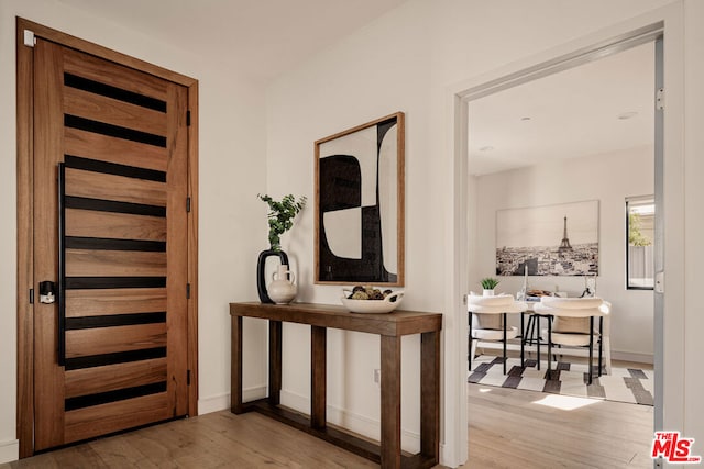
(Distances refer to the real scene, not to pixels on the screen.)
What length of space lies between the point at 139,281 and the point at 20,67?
1.47 metres

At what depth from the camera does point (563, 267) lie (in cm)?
635

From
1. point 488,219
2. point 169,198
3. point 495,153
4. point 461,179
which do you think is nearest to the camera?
point 461,179

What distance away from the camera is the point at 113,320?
3.04m

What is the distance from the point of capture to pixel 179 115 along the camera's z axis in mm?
3443

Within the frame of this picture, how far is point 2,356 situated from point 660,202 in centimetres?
342

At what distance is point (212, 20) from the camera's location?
3023 millimetres

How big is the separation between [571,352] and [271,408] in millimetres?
3945

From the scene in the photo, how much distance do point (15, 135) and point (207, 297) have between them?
1.60 metres

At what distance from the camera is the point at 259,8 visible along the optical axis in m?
2.88

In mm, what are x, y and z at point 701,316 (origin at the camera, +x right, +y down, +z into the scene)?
(1330, 314, 1754)

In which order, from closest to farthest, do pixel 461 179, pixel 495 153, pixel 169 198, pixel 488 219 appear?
pixel 461 179 < pixel 169 198 < pixel 495 153 < pixel 488 219

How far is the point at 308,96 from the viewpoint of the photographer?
3596mm

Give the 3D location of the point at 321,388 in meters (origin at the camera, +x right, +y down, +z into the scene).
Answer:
(-0.20, 1.03, 3.08)

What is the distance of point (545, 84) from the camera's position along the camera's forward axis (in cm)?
379

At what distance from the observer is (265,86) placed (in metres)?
4.00

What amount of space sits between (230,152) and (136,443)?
218 cm

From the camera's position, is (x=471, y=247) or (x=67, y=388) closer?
(x=67, y=388)

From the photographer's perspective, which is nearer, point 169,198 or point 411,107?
point 411,107

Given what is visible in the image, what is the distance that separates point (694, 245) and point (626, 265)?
4634 mm

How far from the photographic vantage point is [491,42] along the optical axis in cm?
244

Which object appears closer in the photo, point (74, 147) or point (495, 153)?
point (74, 147)

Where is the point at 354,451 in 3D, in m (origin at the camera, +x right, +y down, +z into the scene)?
(0.02, 1.27, 2.69)
